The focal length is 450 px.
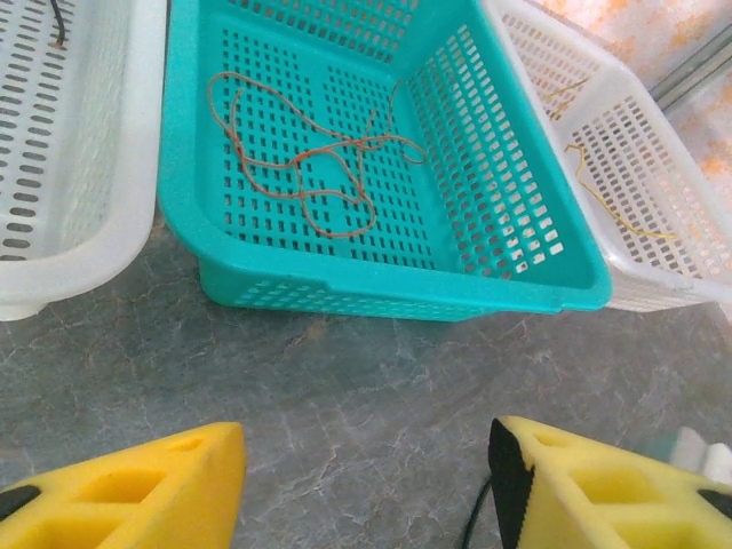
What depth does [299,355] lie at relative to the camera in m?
0.27

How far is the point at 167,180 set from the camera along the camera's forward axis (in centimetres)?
16.2

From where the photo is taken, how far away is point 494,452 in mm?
90

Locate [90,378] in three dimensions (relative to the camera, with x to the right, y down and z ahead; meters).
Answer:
(-0.129, 0.049, 0.213)

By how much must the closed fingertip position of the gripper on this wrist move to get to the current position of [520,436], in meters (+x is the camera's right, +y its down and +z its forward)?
(0.027, -0.006, -0.014)

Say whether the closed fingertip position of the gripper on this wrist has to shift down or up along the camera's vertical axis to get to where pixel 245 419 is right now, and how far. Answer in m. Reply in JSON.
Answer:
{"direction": "down", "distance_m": 0.041}

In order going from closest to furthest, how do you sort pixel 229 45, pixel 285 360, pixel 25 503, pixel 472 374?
pixel 25 503, pixel 285 360, pixel 472 374, pixel 229 45

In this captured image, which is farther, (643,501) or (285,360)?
(285,360)

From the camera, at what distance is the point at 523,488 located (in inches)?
2.94

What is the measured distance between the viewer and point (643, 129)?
0.53 m

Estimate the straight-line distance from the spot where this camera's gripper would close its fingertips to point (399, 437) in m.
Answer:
0.20

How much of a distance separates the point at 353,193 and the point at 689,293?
0.855ft

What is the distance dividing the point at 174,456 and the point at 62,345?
179 mm

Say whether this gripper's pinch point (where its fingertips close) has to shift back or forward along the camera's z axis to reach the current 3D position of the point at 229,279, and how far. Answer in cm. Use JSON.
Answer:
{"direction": "forward", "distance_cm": 12.2}

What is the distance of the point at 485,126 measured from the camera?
1.217 ft

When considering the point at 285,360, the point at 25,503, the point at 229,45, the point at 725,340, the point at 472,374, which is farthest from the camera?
the point at 725,340

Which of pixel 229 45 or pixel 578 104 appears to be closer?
pixel 229 45

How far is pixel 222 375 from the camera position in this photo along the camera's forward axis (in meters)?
0.24

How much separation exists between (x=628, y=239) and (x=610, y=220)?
0.03 m

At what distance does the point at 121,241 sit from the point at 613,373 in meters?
0.42

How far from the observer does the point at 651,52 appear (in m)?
0.61

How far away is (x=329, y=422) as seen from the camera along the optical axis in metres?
0.26

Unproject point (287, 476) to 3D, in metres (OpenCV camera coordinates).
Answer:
(-0.038, 0.105, 0.234)

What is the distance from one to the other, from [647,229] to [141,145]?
1.724 feet

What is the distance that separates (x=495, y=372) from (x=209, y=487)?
0.977 feet

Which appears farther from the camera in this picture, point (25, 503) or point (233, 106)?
point (233, 106)

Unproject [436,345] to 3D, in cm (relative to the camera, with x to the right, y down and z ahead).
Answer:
(5.5, 5.1, 32.6)
